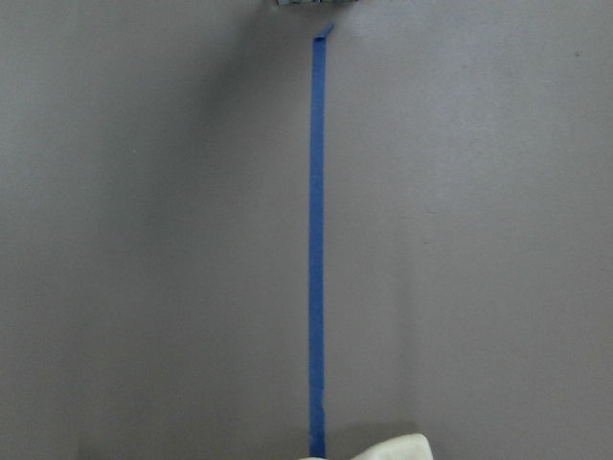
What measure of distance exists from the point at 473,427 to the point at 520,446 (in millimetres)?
29

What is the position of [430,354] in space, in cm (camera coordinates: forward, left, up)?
(28.1, -7.8, -8.0)

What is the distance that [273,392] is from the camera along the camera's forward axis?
0.283 metres

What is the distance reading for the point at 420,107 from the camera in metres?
0.316

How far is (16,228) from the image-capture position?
321mm

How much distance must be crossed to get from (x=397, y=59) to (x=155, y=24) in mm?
190

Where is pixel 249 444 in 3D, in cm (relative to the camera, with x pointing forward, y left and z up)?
(27.8, 3.7, -13.5)

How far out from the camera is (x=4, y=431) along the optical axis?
291 mm

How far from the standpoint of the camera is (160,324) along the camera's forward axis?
0.298 m

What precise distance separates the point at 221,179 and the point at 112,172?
8.2 centimetres

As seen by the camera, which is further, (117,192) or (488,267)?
(117,192)

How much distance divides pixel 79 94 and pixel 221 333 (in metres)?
0.216

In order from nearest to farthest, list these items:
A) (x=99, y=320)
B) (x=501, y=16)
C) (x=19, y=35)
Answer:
(x=99, y=320), (x=501, y=16), (x=19, y=35)

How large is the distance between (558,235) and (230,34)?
27.7 centimetres

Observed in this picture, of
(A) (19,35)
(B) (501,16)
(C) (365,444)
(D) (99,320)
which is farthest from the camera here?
(A) (19,35)

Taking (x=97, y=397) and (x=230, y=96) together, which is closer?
(x=97, y=397)

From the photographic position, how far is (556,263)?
28.6 centimetres

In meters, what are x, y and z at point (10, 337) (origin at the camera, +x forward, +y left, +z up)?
(0.304, 0.205, -0.075)

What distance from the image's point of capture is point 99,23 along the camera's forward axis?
1.158 ft

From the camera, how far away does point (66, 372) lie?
296mm

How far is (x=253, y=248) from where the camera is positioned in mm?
304

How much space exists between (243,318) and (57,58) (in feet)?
0.835

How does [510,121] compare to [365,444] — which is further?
[510,121]
